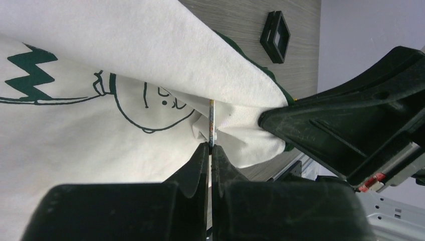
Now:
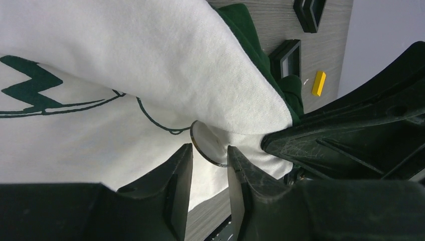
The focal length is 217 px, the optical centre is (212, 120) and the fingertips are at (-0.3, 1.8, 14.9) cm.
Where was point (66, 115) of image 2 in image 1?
[54, 106]
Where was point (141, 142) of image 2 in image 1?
[116, 136]
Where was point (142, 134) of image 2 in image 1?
[117, 129]
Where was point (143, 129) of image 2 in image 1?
[119, 125]
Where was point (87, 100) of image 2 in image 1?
[73, 96]
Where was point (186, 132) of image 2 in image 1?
[158, 133]
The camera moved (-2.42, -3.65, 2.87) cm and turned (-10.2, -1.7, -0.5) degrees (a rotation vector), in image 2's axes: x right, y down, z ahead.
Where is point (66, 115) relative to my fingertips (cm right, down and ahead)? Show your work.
Same point in image 1: (54, 106)
Lens distortion: small
With the camera's turn undone = (54, 106) rotated by (10.2, 1.7, 0.5) degrees = (60, 66)
Parallax in y = 66 − 115 = -49 px
Pixels from centre = 66 − 120 = -54 px
Depth = (focal length × move down − pixels from centre × move ahead) ÷ parallax = (217 × (-3.65) − (-54) × 2.87) ÷ (-49) = (-792.05 − (-154.98)) ÷ (-49) = -637.07 ÷ (-49) = 13.0 cm
Right of the camera = (x − centre x) × depth ÷ focal length = (66 − 212) × 13.0 ÷ 217 = -8.7 cm
Down from the camera = (y − centre y) × depth ÷ focal length = (115 − 120) × 13.0 ÷ 217 = -0.3 cm
Offset = (right, down, depth) − fingertips = (-8.7, -0.3, 13.0) − (-0.3, 1.8, 14.9) = (-8.4, -2.1, -1.9) cm
If I closed now, would that point be between the fingertips? no
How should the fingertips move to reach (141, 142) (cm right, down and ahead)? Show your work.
Same point in image 1: (116, 136)
Lens distortion: small
With the camera's turn undone = (116, 136) rotated by (10.2, 1.7, 0.5) degrees = (123, 96)
Parallax in y = 96 − 142 = -46 px
Pixels from centre = 96 − 120 = -24 px
Depth = (focal length × move down − pixels from centre × move ahead) ÷ parallax = (217 × (-3.65) − (-24) × 2.87) ÷ (-46) = (-792.05 − (-68.88)) ÷ (-46) = -723.17 ÷ (-46) = 15.7 cm
Right of the camera = (x − centre x) × depth ÷ focal length = (141 − 212) × 15.7 ÷ 217 = -5.1 cm
Down from the camera = (y − centre y) × depth ÷ focal length = (142 − 120) × 15.7 ÷ 217 = 1.6 cm
Offset = (right, down, depth) − fingertips = (-5.1, 1.6, 15.7) − (-0.3, 1.8, 14.9) = (-4.8, -0.2, 0.8) cm
If I closed now, would that point be between the fingertips? maybe
